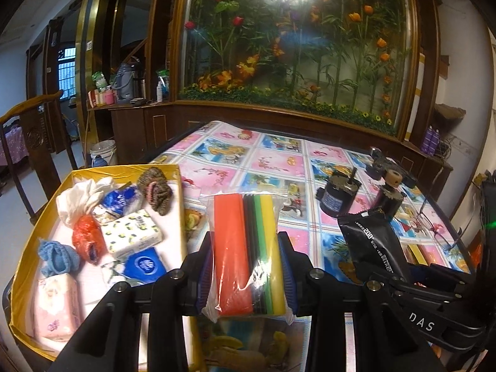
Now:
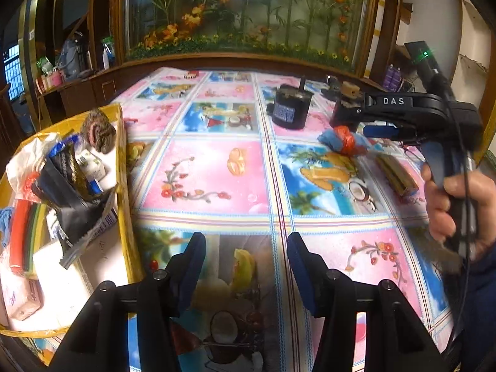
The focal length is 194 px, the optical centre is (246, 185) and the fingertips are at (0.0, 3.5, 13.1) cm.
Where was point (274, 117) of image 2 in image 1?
[322, 204]
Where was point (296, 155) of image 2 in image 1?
[337, 247]
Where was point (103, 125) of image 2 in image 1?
[162, 187]
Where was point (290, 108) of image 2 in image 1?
[339, 200]
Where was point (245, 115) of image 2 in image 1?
[295, 196]
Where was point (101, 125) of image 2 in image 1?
[161, 187]
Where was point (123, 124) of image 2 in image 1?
[180, 189]
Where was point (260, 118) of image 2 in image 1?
[309, 201]
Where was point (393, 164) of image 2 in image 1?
[420, 254]
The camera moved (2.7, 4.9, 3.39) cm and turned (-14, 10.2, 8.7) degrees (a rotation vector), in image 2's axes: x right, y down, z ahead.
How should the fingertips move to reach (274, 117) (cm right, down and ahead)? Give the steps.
In image 1: (322, 204)
Lens distortion: too large to triangulate
Depth by eye ≈ 30.9 cm
Right of the camera ≈ 4.6 cm
Down from the camera ≈ -11.5 cm
Offset = (right, down, depth) - fingertips = (4.6, -11.5, 30.9) - (0.0, 3.5, 13.1) = (4.6, -15.0, 17.8) cm
Would closing now pinch that exact spot? no
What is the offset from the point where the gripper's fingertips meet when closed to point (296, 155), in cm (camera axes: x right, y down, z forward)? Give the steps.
In image 1: (337, 247)
Lens distortion: too large to triangulate
Depth by eye ≈ 25.6 cm
Right of the camera ≈ 6.8 cm
Down from the camera ≈ -4.2 cm
Offset = (right, down, depth) - fingertips = (6.8, -4.2, 25.6) - (0.0, 3.5, 13.1) = (6.8, -7.7, 12.5) cm
Would closing now pinch that exact spot? no
